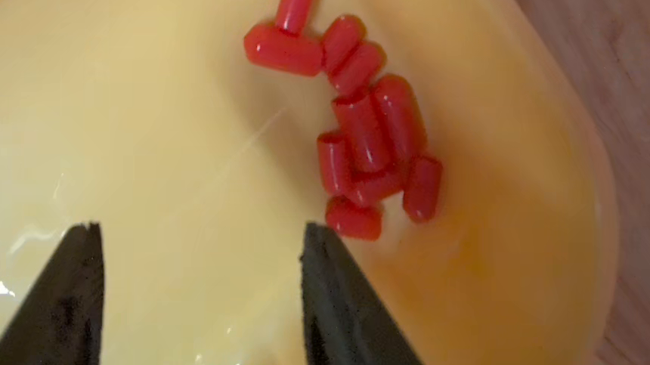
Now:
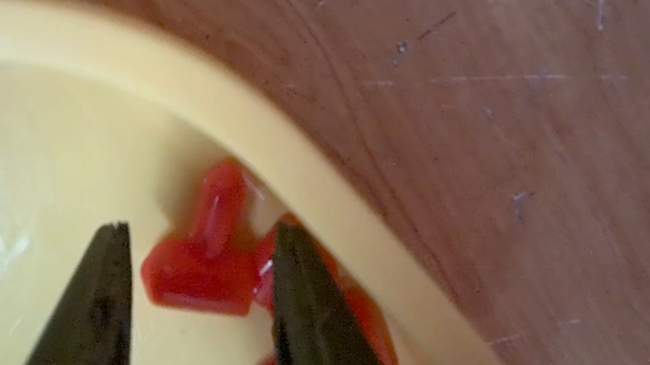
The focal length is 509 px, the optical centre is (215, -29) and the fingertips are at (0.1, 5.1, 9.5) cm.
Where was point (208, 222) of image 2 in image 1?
[293, 9]
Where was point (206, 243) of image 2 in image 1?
[292, 23]
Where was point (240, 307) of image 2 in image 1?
[315, 65]
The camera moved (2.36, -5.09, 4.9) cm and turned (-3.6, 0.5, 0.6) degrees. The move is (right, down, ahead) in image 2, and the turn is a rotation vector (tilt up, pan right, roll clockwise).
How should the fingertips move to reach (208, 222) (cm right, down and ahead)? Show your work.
Same point in image 1: (293, 9)
Lens distortion: small
With the camera's turn undone = (293, 9) rotated by (3.6, -0.5, -0.6) degrees = (288, -24)
Shift in y = -24 - 222 = -246 px
Pixels from centre = -24 - (-29) = 5 px
Depth = (focal length · move down - pixels from centre · move ahead) / shift = (509 · (-5.09) - 5 · 4.9) / (-246) = (-2590.81 - 24.5) / (-246) = -2615.31 / (-246) = 10.6 cm
Right of the camera ≈ -0.1 cm
Down from the camera ≈ 4.9 cm
From the fingertips = (right, down, depth) - fingertips = (-0.1, 4.9, 10.6) - (0.1, 5.1, 9.5) = (-0.2, -0.2, 1.1) cm
Between the fingers? maybe
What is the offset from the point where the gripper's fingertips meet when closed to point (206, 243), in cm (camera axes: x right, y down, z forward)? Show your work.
Same point in image 1: (292, 23)
Lens distortion: small
With the camera's turn undone = (292, 23) rotated by (3.6, -0.5, -0.6) degrees = (288, -10)
Shift in y = -10 - 243 = -253 px
Pixels from centre = -10 - (-29) = 19 px
Depth = (focal length · move down - pixels from centre · move ahead) / shift = (509 · (-5.09) - 19 · 4.9) / (-253) = (-2590.81 - 93.1) / (-253) = -2683.91 / (-253) = 10.6 cm
Right of the camera ≈ -0.2 cm
Down from the camera ≈ 5.3 cm
From the fingertips = (right, down, depth) - fingertips = (-0.2, 5.3, 10.6) - (0.1, 5.1, 9.5) = (-0.3, 0.2, 1.1) cm
Between the fingers? maybe
